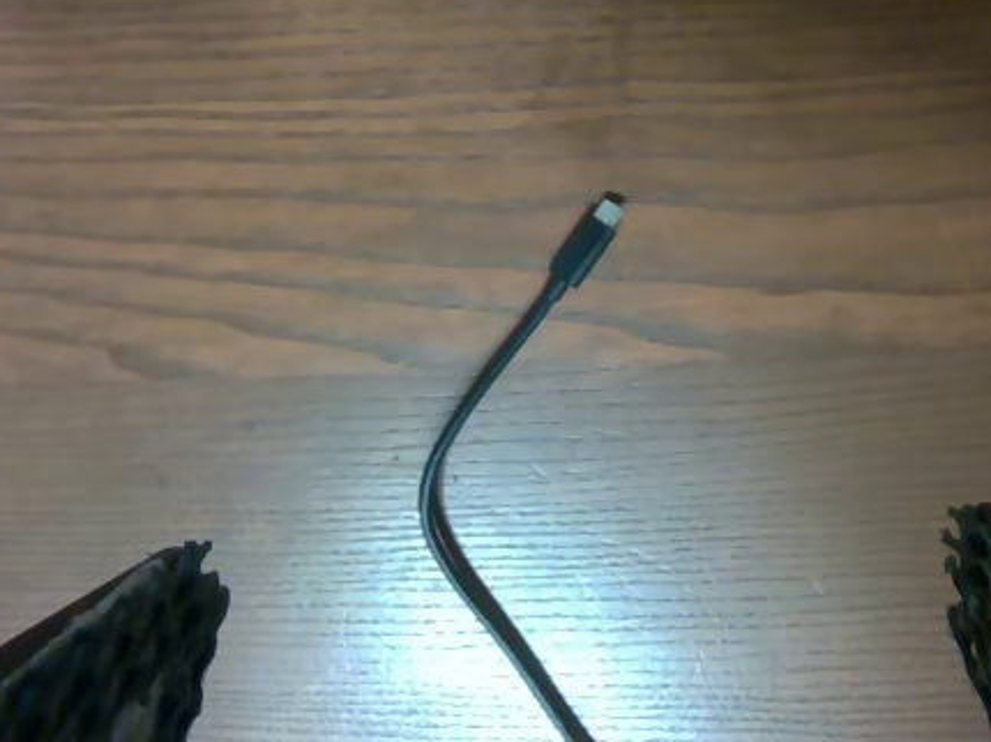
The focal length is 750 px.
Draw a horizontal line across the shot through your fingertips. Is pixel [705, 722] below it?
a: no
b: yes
b
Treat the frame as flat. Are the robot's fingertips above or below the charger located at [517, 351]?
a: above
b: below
b
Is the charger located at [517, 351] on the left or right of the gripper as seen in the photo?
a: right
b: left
b
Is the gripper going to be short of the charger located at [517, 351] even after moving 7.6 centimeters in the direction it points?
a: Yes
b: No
a
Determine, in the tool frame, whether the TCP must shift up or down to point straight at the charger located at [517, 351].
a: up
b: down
b
